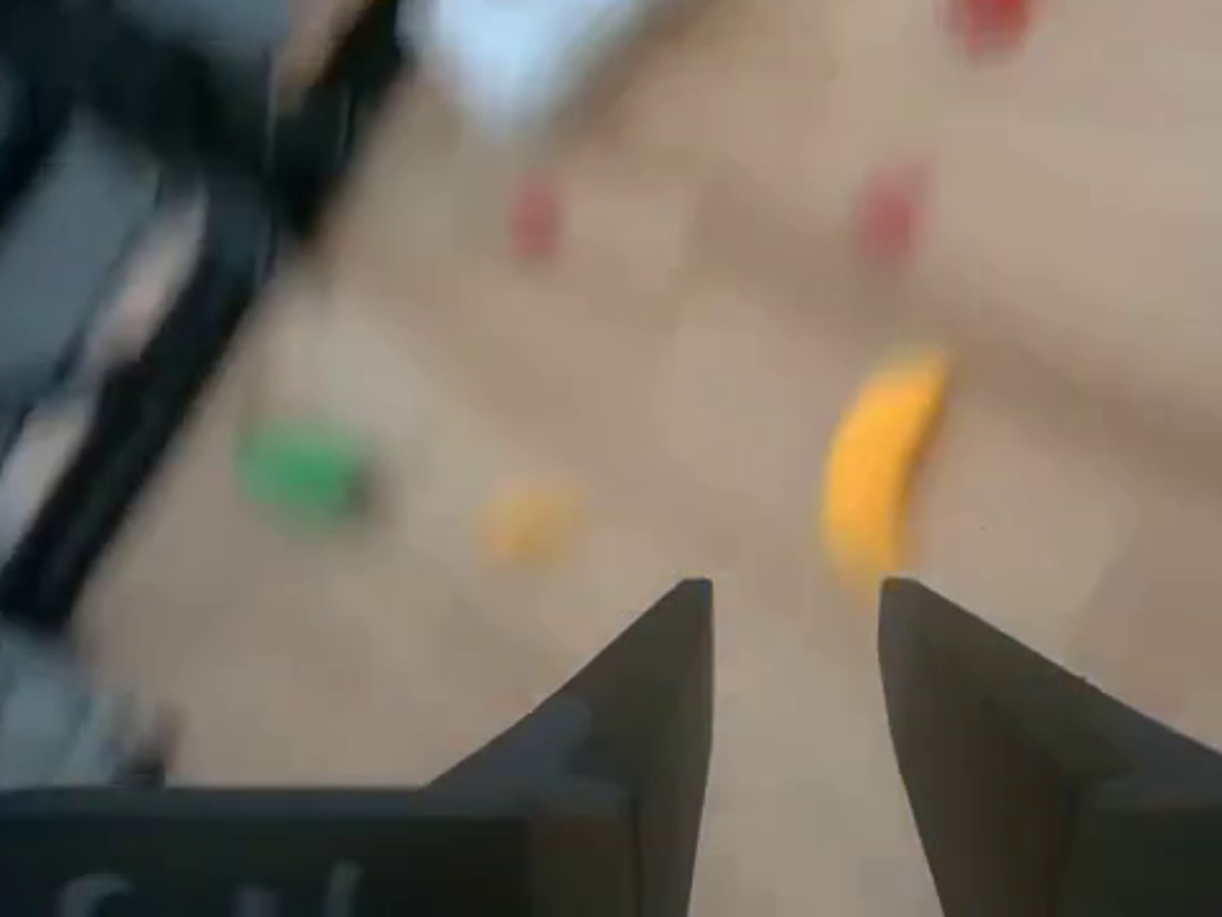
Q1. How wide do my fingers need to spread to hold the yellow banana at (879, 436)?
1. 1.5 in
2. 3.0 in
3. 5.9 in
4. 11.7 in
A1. 1. 1.5 in

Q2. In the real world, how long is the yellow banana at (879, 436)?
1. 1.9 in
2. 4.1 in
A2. 2. 4.1 in

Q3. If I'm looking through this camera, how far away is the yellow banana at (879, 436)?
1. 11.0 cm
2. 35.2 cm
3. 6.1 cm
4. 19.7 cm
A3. 2. 35.2 cm

